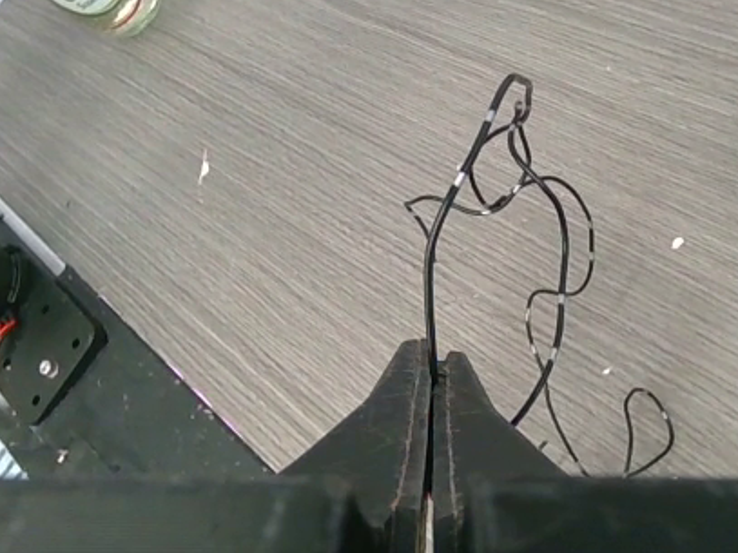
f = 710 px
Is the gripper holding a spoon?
No, there's no spoon in the gripper.

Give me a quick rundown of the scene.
A dark gripper at the bottom has a thin black cable with pale bands between its fingers, and the cable loops across a grey wood-grain surface. A black plate with holes sits at the left, and part of a clear round glass-like object shows at the top left. A few small white scraps are scattered on the surface.

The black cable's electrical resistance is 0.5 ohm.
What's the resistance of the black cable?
0.5 ohm

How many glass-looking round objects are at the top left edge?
Just one

how about the spot at (x=615, y=272), is it farther than 20 centimeters from the camera
yep

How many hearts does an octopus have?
Three

Which one is farther, camera-wise: the grey wood-grain table at pixel (x=225, y=209) or the spot at (x=733, y=285)? Reply in plain English.
As for the grey wood-grain table at pixel (x=225, y=209) and the spot at (x=733, y=285), the farther away is the grey wood-grain table at pixel (x=225, y=209).

